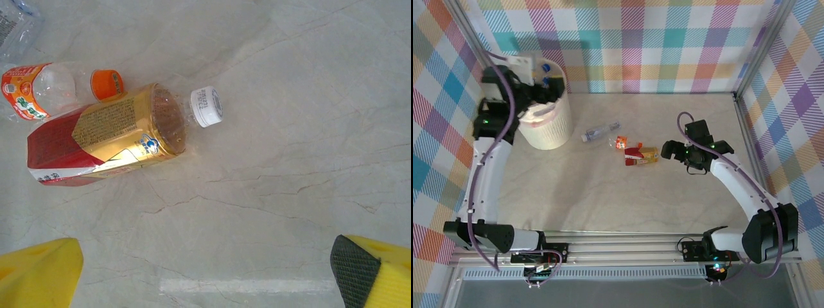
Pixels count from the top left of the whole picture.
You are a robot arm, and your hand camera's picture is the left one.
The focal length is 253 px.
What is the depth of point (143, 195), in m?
0.27
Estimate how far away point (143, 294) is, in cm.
26.7
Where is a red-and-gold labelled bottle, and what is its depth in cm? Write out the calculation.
Pixel: (106, 141)
Edge pixels: (112, 97), (135, 168)
Apparent span = √((135 - 112)² + (168 - 97)²) = 75 px
Real span ≈ 6.3 cm
Depth = focal length × real span / apparent span = 253 × 6.3 / 75 = 21.3 cm
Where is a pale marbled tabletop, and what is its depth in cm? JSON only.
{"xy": [289, 160], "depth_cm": 21.7}
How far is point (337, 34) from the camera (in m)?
0.20
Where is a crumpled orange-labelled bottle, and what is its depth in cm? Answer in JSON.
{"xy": [35, 90], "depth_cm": 24.1}
